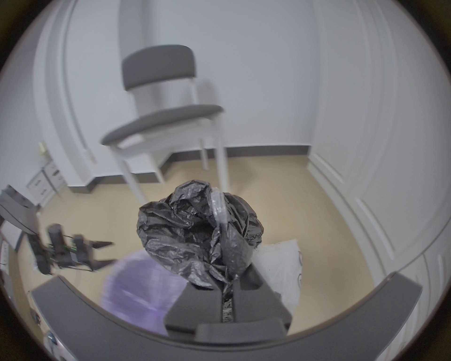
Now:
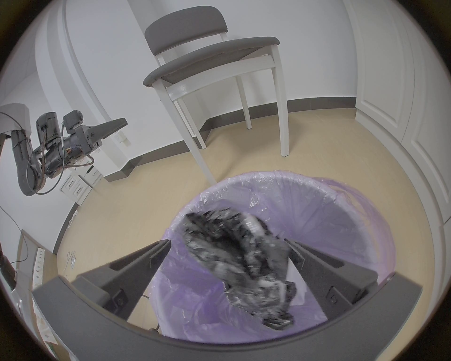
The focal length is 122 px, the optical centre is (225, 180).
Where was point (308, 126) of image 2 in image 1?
[257, 174]
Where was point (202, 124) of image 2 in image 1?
[164, 158]
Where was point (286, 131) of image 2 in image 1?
[225, 186]
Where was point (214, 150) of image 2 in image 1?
[169, 187]
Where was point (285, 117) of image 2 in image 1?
[223, 176]
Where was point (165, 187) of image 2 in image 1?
[120, 216]
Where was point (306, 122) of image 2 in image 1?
[257, 169]
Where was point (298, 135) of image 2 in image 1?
[244, 183]
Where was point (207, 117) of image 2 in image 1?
[171, 150]
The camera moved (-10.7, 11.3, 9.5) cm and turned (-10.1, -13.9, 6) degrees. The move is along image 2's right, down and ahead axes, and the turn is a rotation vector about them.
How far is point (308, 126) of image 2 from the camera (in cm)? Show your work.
Same point in image 1: (257, 174)
Lens distortion: too large to triangulate
Depth by eye ≈ 58.0 cm
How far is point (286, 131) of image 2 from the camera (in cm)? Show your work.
Same point in image 1: (225, 186)
Lens distortion: too large to triangulate
Depth by eye ≈ 40.9 cm
